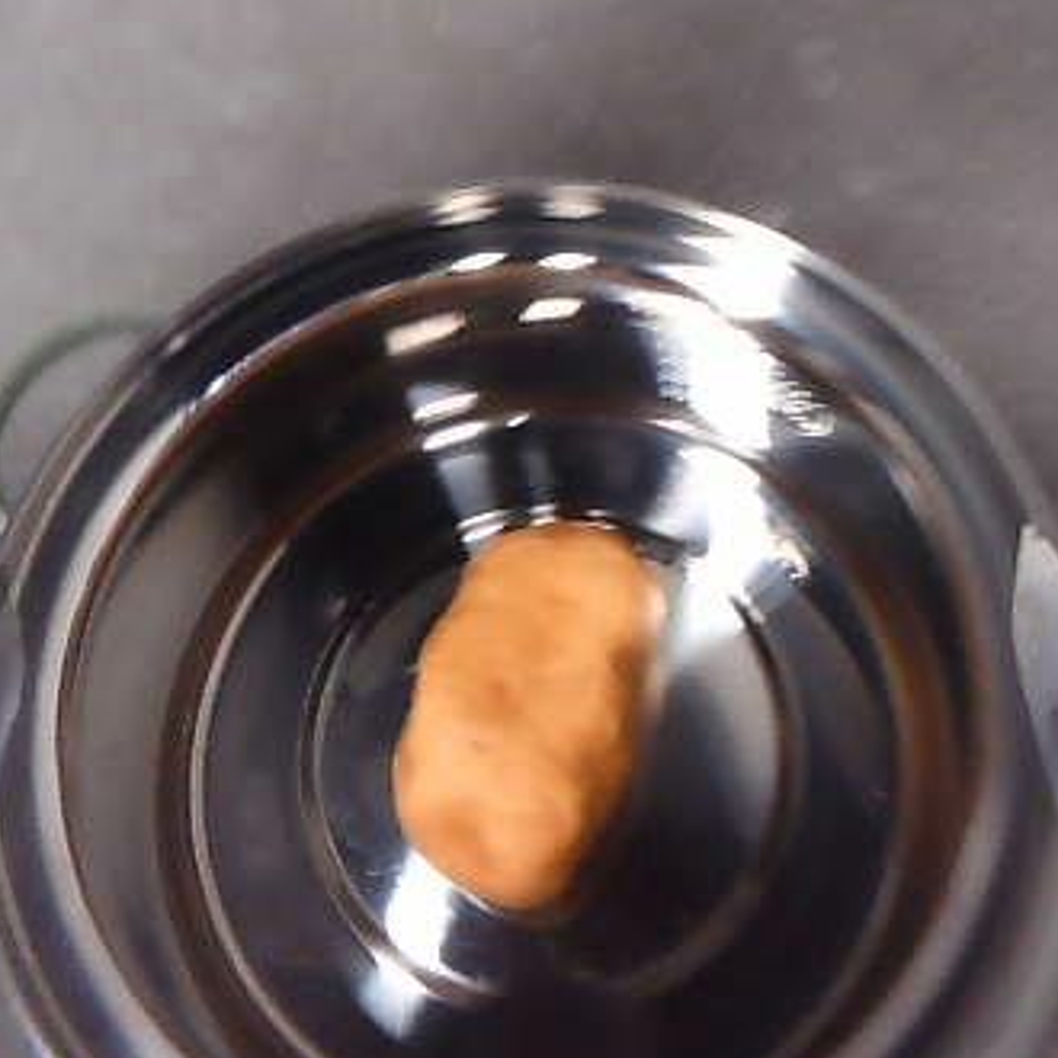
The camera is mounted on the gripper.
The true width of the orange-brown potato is 2.2 in.
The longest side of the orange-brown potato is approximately 3.7 in.
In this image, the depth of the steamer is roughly 14.0 in.
